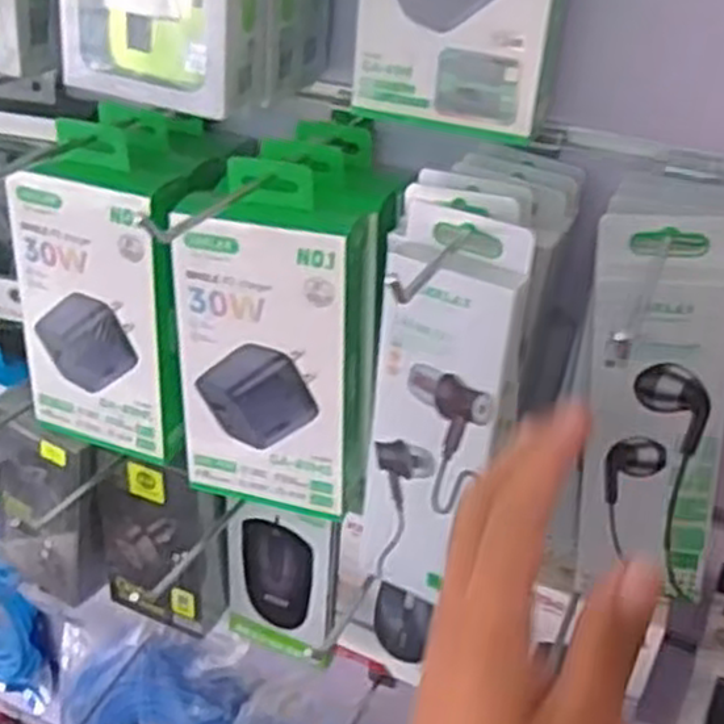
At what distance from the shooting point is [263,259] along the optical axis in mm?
448

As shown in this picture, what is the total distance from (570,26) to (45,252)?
0.30 m

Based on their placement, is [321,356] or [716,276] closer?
[716,276]

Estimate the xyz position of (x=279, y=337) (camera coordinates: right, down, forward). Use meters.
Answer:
(-0.041, -0.012, 0.468)

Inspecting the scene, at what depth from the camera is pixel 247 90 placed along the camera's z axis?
0.43 m

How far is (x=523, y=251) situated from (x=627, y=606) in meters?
0.15

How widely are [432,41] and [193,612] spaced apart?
424 millimetres

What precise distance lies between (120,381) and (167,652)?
0.31 metres

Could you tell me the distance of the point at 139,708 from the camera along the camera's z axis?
0.78 metres

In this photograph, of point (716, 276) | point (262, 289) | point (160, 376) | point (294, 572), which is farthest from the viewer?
point (294, 572)

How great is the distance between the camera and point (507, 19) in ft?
1.38

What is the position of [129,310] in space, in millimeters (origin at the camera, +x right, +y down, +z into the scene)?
(-123, -27, 503)

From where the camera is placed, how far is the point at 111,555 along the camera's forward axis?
66.0cm

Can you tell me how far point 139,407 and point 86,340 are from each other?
0.05 metres

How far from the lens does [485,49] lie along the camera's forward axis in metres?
0.43

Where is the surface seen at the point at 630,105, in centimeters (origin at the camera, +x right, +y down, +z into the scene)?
(14.7, -14.0, 52.4)

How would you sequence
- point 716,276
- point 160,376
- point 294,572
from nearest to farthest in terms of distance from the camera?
point 716,276 → point 160,376 → point 294,572

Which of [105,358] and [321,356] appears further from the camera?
[105,358]

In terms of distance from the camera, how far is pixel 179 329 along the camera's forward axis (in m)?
0.49

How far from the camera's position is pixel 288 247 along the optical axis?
0.44 metres

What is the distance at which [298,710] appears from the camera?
0.73 metres

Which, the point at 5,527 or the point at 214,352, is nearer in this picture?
the point at 214,352

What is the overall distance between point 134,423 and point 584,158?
285mm
